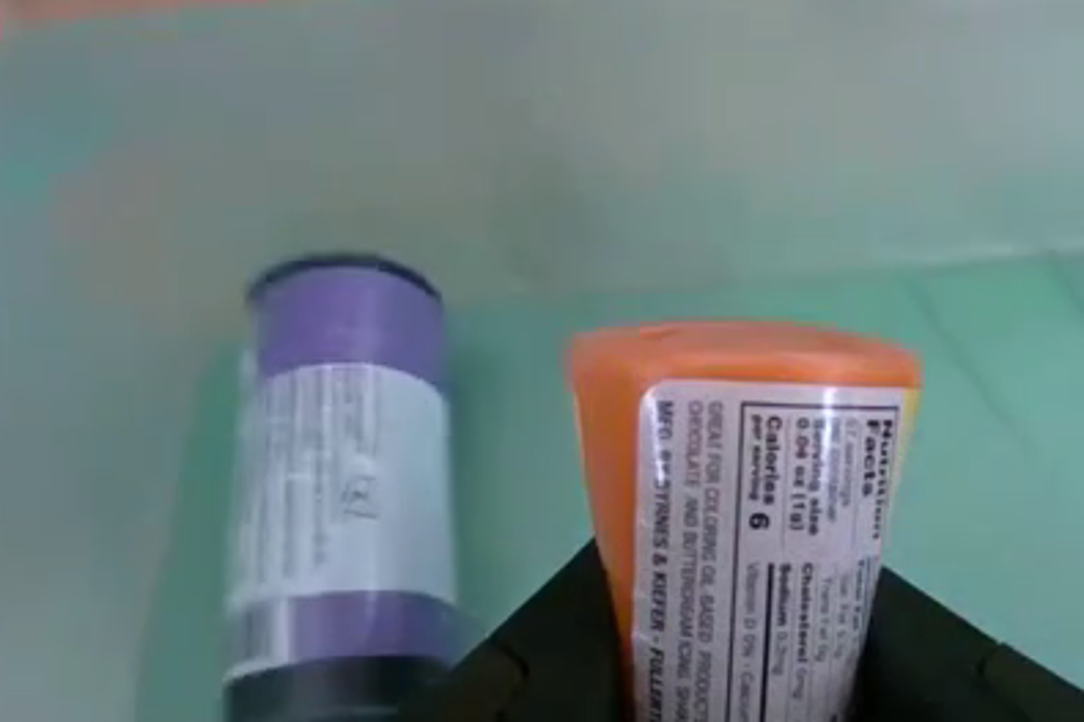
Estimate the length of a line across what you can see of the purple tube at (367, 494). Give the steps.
Physical size ~ 3.2 cm
Opposite edges: (237, 494), (451, 494)
Apparent size = 451 - 237 = 214 px
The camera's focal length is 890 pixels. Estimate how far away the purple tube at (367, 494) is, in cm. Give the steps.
Distance from the camera = focal length * physical size / apparent size = 890 * 3.2 / 214 = 13.3 cm
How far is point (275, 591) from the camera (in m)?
0.123
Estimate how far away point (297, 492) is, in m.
0.129
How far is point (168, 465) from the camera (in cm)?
17.7
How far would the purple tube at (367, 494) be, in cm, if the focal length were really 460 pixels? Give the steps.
Distance from the camera = focal length * physical size / apparent size = 460 * 3.2 / 214 = 6.9 cm
